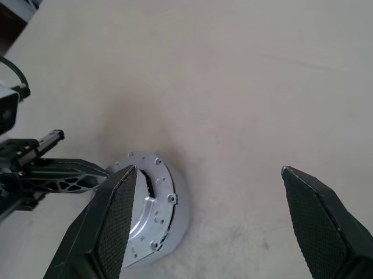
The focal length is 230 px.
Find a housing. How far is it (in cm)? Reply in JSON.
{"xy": [152, 209], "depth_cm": 16.5}
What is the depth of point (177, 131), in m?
0.221
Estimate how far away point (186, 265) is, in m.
0.165
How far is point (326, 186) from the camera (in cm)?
7.8
